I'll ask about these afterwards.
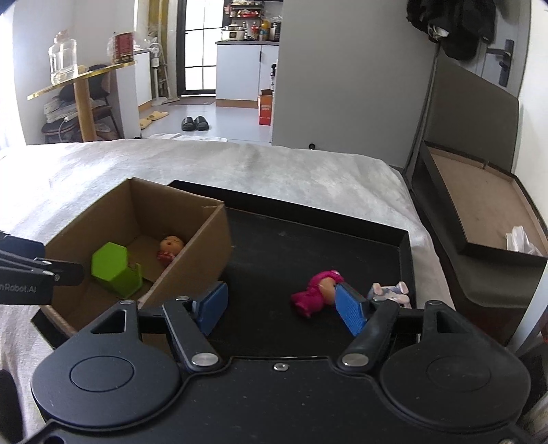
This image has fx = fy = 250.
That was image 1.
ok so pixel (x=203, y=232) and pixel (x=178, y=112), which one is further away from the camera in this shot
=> Pixel (x=178, y=112)
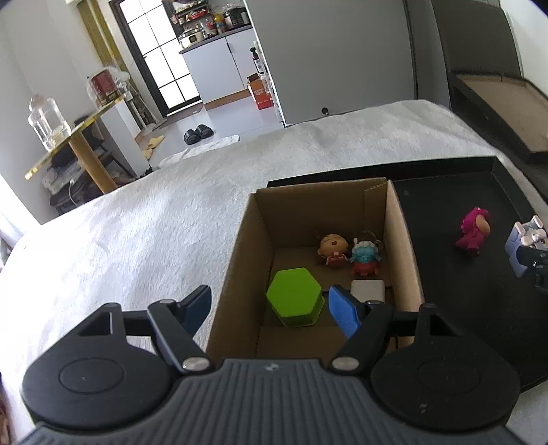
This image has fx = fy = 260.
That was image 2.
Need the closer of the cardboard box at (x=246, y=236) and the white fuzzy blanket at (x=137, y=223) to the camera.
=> The cardboard box
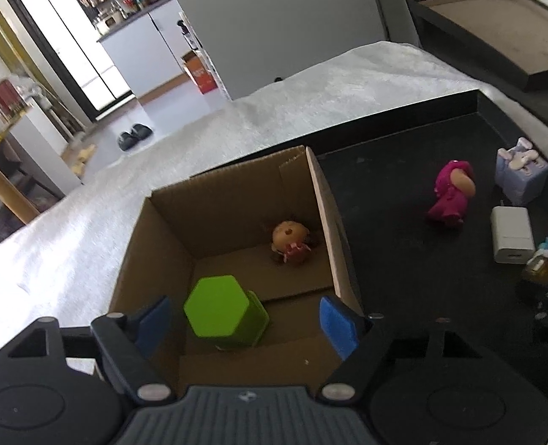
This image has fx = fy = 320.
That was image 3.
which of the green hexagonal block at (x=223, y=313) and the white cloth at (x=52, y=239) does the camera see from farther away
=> The white cloth
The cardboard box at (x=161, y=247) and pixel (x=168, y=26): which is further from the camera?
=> Pixel (x=168, y=26)
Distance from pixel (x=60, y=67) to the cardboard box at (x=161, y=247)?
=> 3090 mm
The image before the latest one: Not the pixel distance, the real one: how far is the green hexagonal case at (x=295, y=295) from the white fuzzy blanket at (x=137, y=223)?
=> 426 mm
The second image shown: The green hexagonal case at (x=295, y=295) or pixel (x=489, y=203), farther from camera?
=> Pixel (x=489, y=203)
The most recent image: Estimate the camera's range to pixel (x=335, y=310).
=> 117 mm
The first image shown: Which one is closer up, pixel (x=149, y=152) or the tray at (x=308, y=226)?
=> The tray at (x=308, y=226)
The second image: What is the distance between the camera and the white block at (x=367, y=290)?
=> 228 mm
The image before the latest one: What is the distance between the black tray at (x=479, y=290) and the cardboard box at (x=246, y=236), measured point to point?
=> 263 mm
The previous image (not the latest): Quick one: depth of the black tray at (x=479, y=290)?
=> 205 mm
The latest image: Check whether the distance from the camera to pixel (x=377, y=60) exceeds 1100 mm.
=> No
